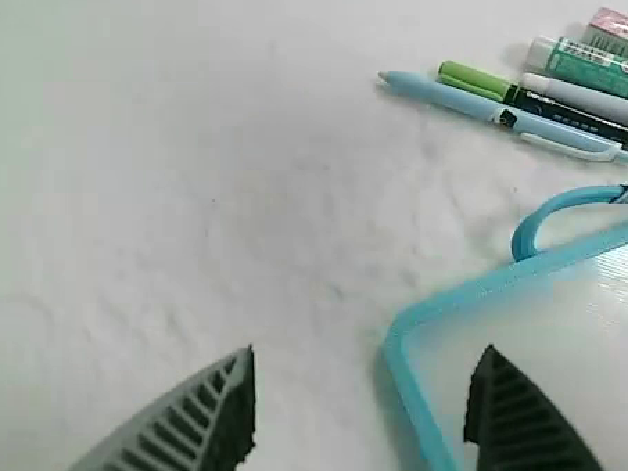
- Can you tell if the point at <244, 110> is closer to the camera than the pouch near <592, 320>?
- no
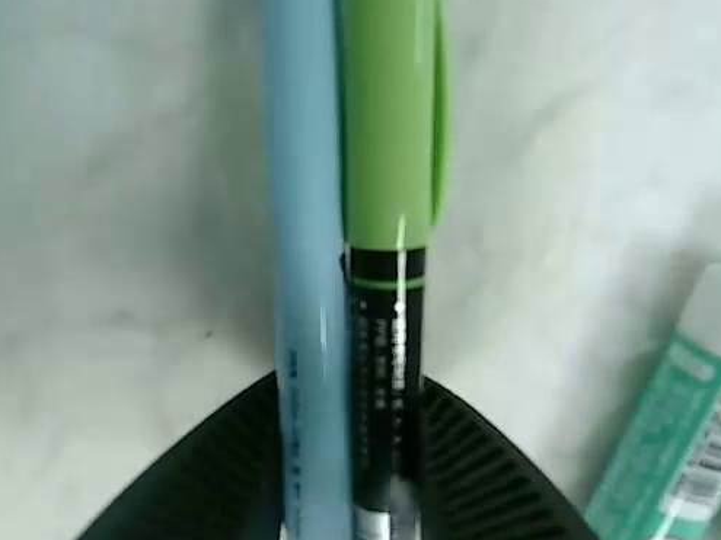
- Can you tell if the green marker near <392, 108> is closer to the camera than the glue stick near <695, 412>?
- yes
